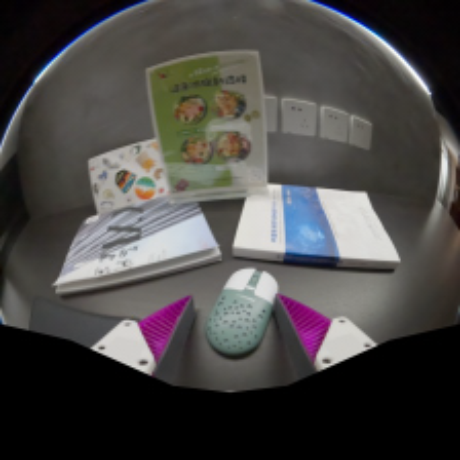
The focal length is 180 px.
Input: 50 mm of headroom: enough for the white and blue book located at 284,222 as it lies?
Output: yep
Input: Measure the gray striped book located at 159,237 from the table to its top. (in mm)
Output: about 24 mm
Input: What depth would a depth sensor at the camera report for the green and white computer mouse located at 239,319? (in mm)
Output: about 140 mm
